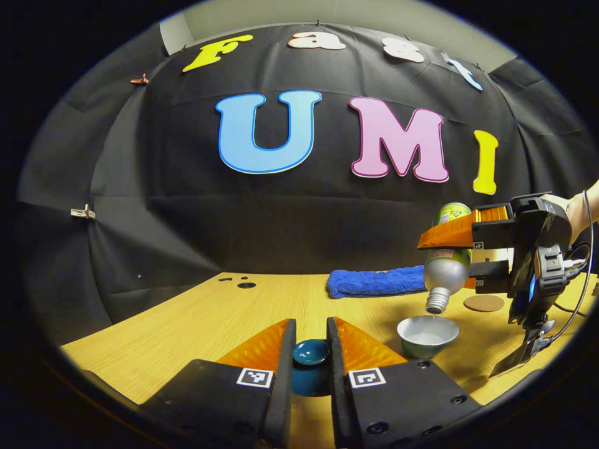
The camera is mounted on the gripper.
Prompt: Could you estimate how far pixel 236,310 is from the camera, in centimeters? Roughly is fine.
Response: approx. 36 cm

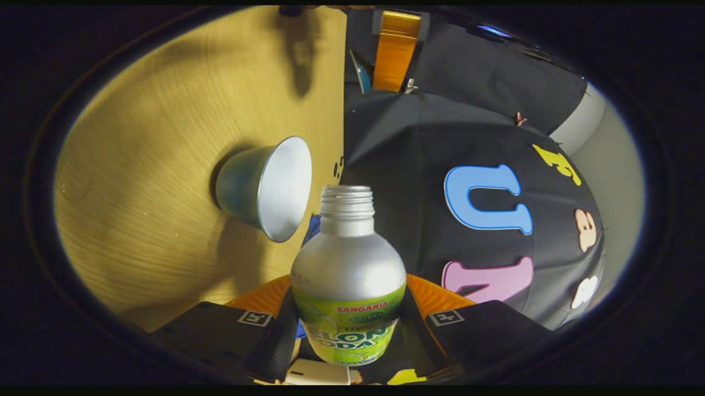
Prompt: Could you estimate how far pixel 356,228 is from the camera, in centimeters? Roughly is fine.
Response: approx. 10 cm

